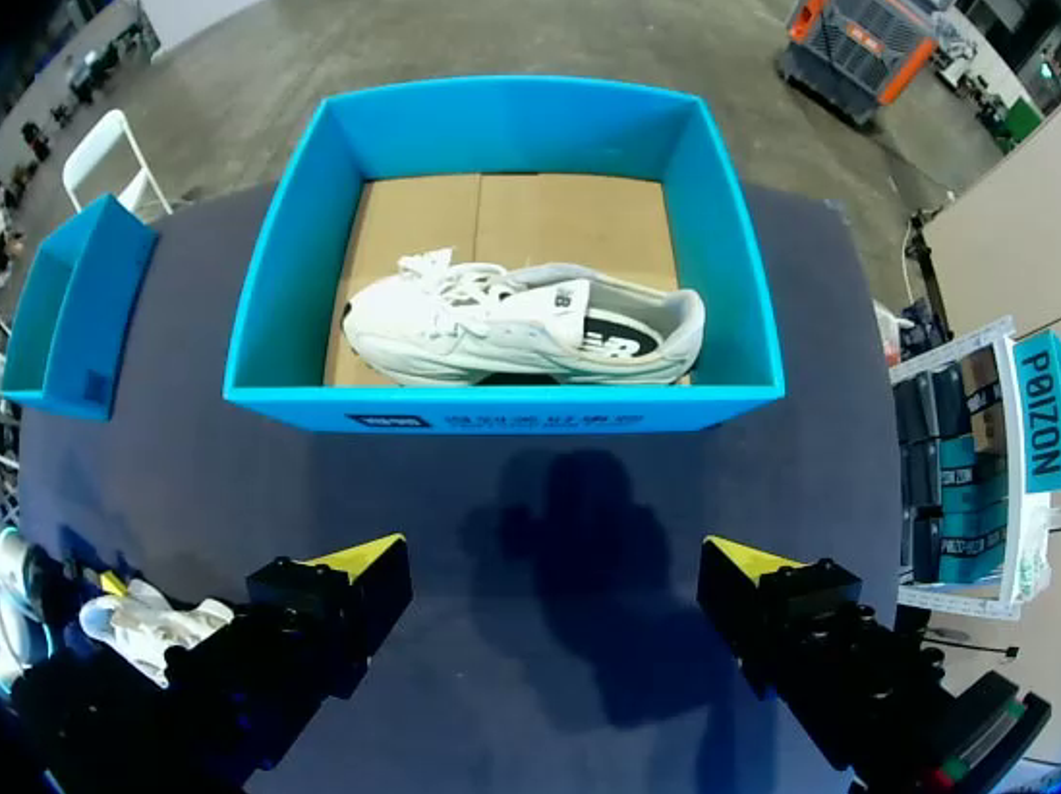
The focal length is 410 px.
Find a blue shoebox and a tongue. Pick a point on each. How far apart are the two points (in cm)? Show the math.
Blue shoebox: pixel (484, 124), depth ≈ 33.5 cm
Tongue: pixel (553, 306), depth ≈ 26.5 cm
Offset in the image plane ≈ 22.2 cm
Depth offset = 33.5 − 26.5 = 7.0 cm
Total distance = √(offset in the image plane² + depth offset²) = √(22.2² + 7.0²) = 23.3 cm
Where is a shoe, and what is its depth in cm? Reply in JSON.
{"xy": [437, 325], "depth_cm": 27.9}
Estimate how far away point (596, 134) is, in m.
0.355
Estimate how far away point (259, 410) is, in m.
0.238
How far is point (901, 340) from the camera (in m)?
1.074
